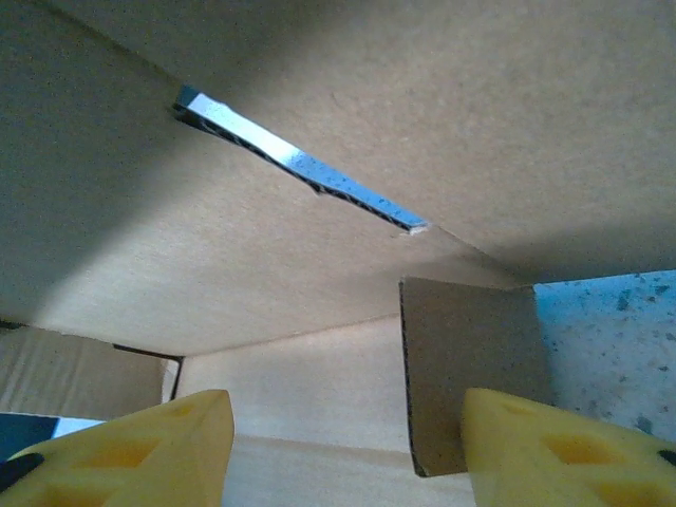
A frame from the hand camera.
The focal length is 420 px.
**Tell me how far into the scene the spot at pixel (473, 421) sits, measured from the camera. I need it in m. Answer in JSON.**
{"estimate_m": 0.085}

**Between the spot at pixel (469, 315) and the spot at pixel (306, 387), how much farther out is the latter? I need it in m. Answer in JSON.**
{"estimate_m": 0.094}

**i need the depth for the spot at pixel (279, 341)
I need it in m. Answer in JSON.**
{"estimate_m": 0.231}

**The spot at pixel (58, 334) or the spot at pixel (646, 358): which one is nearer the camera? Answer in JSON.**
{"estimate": "spot at pixel (646, 358)"}

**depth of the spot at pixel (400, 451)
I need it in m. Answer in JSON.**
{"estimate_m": 0.148}

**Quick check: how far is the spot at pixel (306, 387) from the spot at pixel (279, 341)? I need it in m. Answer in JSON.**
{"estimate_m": 0.039}

